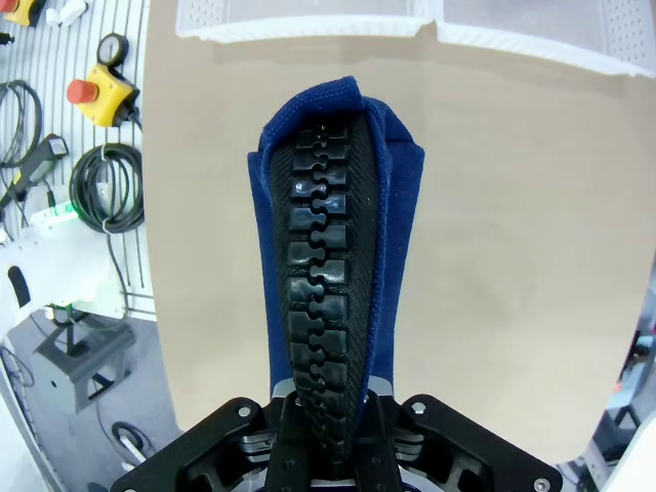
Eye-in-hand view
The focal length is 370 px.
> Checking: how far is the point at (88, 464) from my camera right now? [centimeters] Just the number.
196.5
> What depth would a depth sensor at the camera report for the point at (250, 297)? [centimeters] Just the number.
39.8
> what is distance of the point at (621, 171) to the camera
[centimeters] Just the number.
29.7
